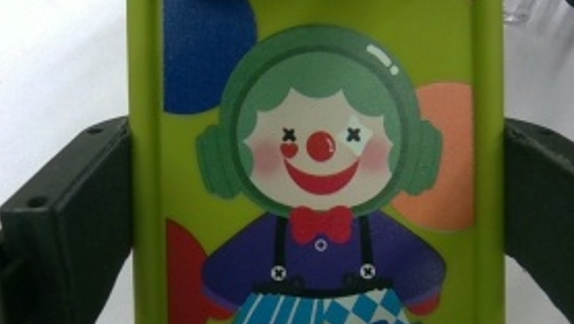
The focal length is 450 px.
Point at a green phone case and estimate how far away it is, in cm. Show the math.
Location: (316, 117)
Endpoints: (131, 114), (502, 109)
Apparent size = √((502 - 131)² + (114 - 109)²) = 371 px
Actual size ≈ 7.2 cm
Depth = focal length × actual size / apparent size = 450 × 7.2 / 371 = 8.7 cm
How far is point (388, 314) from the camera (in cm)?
8.8
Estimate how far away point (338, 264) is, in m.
0.088
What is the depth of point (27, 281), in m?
0.064
